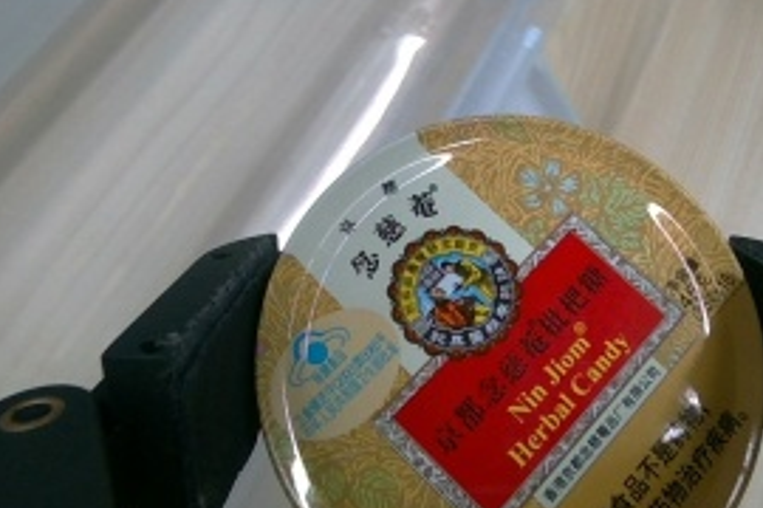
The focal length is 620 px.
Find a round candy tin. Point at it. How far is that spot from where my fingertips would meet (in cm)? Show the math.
Where the fingertips would meet: at (499, 275), depth ~ 11.4 cm
Round candy tin: at (510, 342), depth ~ 7.9 cm
Ahead = object depth - fingertip depth = 7.9 - 11.4 = -3.5 cm
Right of the fingertips ~ -0.1 cm
Down from the fingertips ~ 0.7 cm
Total distance = sqrt(ahead**2 + right**2 + down**2) = sqrt((-3.5)**2 + (-0.1)**2 + 0.7**2) = 3.6 cm
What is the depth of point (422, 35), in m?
0.29
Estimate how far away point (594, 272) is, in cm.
8.2
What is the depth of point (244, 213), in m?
0.25
